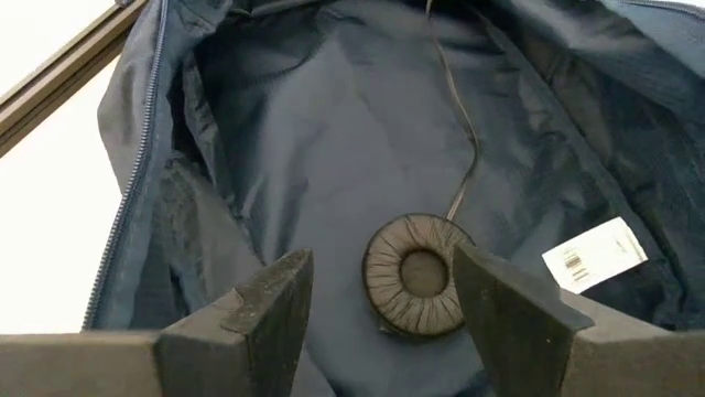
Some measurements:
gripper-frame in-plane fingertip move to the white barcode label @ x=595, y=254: right: 5.8 inches / down: 2.2 inches
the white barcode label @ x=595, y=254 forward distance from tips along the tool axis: 4.4 inches
